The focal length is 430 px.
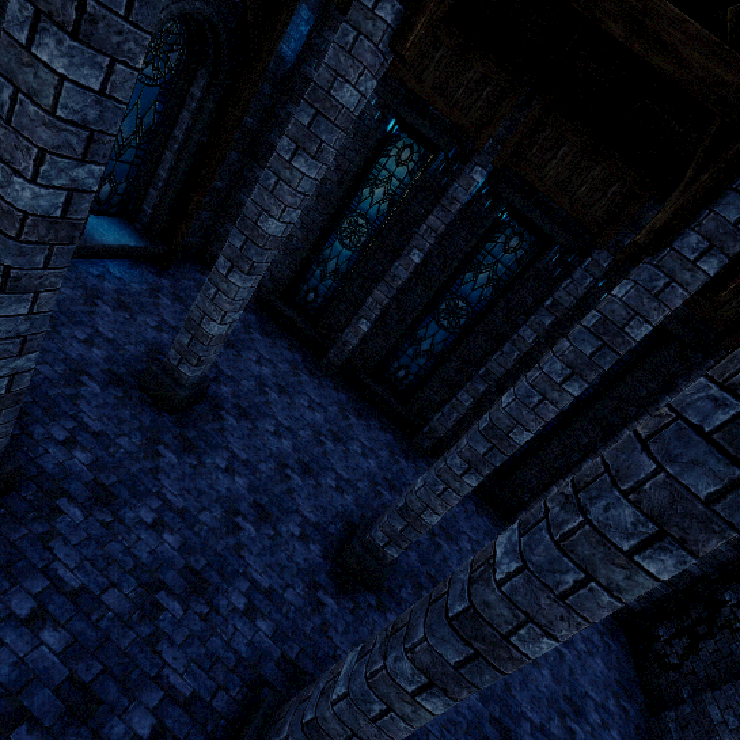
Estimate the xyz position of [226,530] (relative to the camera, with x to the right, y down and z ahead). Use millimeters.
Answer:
(-1918, 2125, 5552)

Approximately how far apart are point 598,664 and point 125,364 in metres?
10.4

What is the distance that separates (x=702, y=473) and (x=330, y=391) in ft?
28.6

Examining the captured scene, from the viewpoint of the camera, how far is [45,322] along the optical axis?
3300 millimetres

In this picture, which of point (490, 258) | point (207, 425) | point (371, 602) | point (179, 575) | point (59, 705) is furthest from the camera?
point (490, 258)

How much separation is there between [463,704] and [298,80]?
11768 millimetres

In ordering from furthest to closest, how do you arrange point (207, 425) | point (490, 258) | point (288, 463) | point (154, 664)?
point (490, 258) → point (288, 463) → point (207, 425) → point (154, 664)

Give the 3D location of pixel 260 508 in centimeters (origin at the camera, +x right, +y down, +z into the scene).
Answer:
(-163, 204, 620)

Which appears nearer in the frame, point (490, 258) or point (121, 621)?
point (121, 621)

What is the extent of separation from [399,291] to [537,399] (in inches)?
227

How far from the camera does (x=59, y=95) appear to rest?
2370 mm

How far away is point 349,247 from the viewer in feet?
34.7

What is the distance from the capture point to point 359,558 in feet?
20.1

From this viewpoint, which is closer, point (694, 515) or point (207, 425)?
point (694, 515)

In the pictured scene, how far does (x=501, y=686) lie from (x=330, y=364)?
727cm

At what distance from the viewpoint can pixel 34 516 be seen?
13.9 ft

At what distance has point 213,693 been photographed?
4031mm

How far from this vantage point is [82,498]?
4.68 metres

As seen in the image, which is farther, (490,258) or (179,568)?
(490,258)

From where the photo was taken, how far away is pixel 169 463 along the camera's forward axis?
5.80 m

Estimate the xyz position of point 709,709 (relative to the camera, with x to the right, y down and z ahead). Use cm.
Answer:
(575, 578, 738)

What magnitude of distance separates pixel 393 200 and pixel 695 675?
11.3 m

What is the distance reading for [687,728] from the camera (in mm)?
7412
